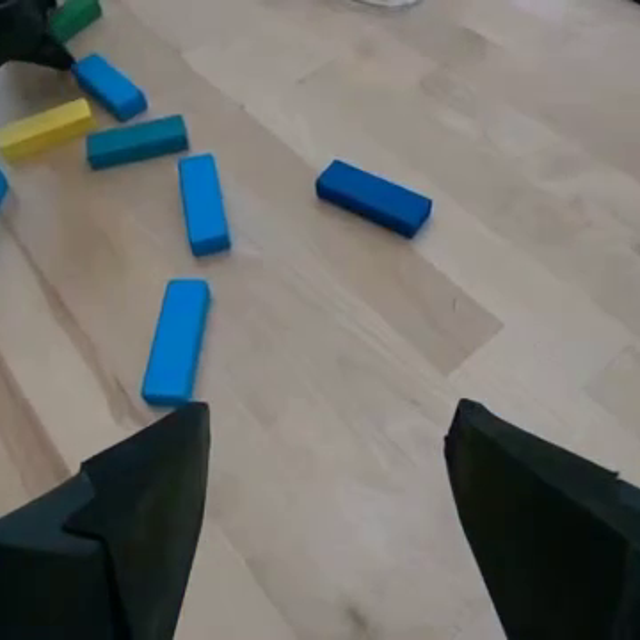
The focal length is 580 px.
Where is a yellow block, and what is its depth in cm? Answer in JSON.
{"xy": [57, 125], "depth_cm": 43.1}
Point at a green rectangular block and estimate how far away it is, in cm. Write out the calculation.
Pixel: (153, 139)
Edges: (87, 153), (186, 131)
Apparent size = sqrt((186 - 87)**2 + (153 - 131)**2) = 101 px
Physical size ~ 7.3 cm
Depth = focal length * physical size / apparent size = 580 * 7.3 / 101 = 41.9 cm
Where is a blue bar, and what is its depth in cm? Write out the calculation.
Pixel: (176, 347)
Edges: (153, 337), (199, 347)
Apparent size = sqrt((199 - 153)**2 + (347 - 337)**2) = 47 px
Physical size ~ 2.7 cm
Depth = focal length * physical size / apparent size = 580 * 2.7 / 47 = 33.3 cm
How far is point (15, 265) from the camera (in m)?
0.38
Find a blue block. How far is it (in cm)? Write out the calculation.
Pixel: (386, 203)
Edges: (320, 174), (425, 221)
Apparent size = sqrt((425 - 320)**2 + (221 - 174)**2) = 115 px
Physical size ~ 7.6 cm
Depth = focal length * physical size / apparent size = 580 * 7.6 / 115 = 38.3 cm
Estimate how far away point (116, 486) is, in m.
0.07
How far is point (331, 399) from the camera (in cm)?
31.1
